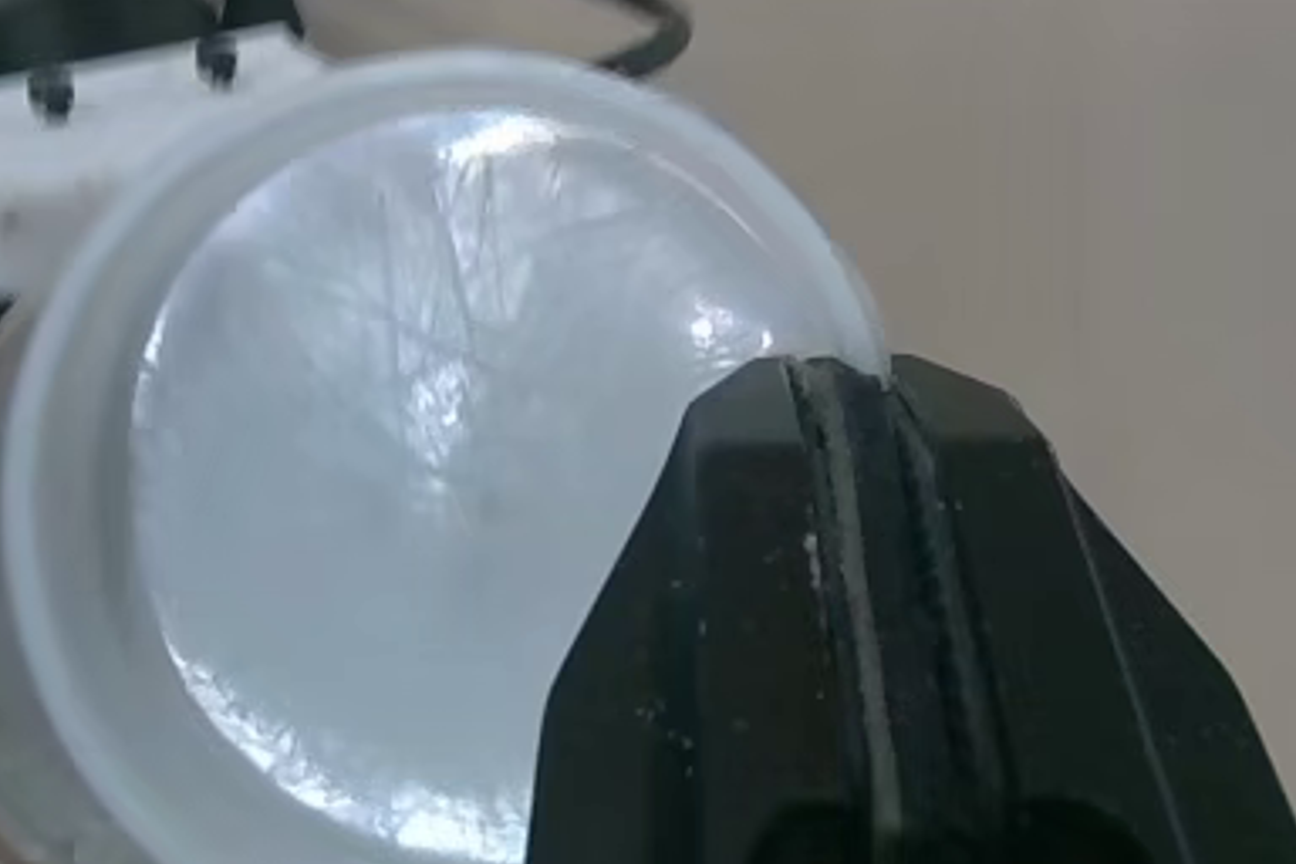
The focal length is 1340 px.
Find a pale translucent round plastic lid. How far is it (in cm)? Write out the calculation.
Position in the image: (366, 369)
Opposite edges: (146, 844), (621, 82)
Size in pixels = √((621 − 146)² + (844 − 82)²) = 898 px
True size ≈ 6.8 cm
Distance = focal length × true size ÷ size in pixels = 1340 × 6.8 ÷ 898 = 10.1 cm
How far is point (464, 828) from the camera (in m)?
0.10
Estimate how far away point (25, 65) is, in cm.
21.1
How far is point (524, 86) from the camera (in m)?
0.11
